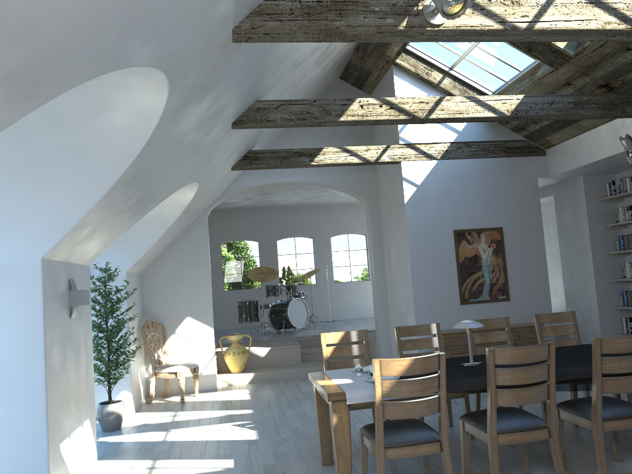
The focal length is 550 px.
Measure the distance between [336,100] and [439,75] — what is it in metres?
2.85

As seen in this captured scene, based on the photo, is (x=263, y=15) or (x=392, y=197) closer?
(x=263, y=15)

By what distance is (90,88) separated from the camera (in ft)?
10.6

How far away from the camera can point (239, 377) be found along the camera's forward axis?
8.53 m

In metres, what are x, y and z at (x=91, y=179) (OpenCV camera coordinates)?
(-1.58, -0.40, 3.85)

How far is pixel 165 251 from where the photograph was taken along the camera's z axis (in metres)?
8.27

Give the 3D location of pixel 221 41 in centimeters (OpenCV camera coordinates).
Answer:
(-59, -122, 342)

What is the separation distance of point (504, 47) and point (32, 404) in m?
6.28

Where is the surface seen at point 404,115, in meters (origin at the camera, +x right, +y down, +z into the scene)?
(0.91, -1.25, 5.62)

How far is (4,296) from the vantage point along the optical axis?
3.83 metres

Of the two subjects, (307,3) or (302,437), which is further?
(302,437)

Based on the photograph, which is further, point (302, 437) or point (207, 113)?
point (302, 437)

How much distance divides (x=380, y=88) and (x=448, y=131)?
52.8 inches

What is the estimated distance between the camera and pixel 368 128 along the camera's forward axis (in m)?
8.95

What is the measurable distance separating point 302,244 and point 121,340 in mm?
7692

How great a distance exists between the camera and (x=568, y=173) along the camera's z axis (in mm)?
7730

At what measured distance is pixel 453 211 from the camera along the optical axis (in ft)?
25.3

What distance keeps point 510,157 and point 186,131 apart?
527cm

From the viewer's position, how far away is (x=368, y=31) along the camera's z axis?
3.57 metres

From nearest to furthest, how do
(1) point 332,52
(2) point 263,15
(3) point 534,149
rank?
(2) point 263,15 → (1) point 332,52 → (3) point 534,149

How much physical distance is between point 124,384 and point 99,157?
13.3 feet

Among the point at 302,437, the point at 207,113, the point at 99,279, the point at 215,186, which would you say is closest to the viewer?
the point at 207,113

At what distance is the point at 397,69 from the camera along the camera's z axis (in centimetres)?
776
